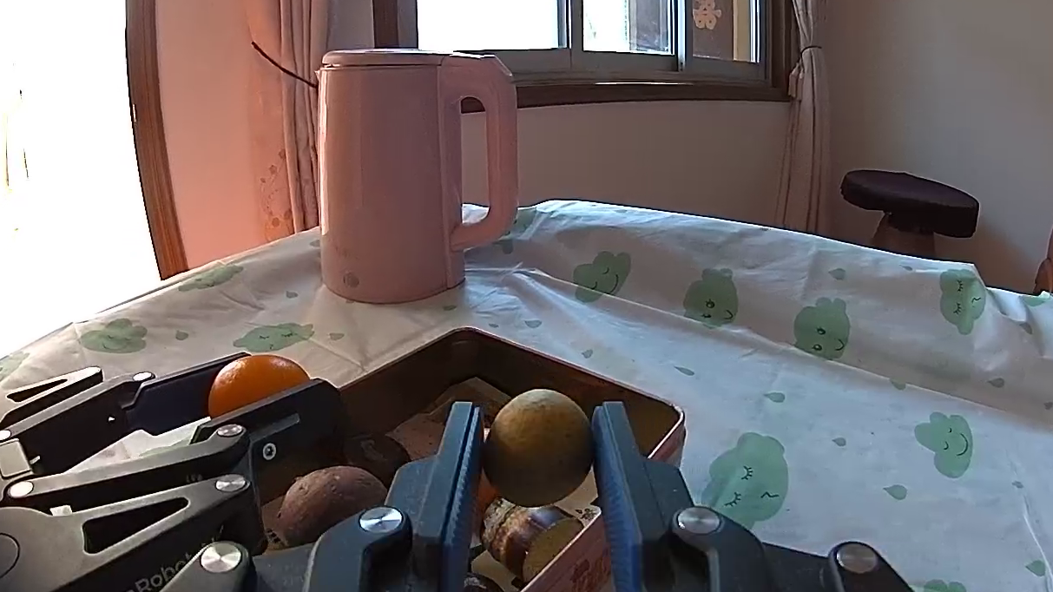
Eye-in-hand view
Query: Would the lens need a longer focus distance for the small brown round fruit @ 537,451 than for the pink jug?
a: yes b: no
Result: b
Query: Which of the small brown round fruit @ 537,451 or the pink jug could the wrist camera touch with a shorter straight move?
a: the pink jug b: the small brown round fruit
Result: b
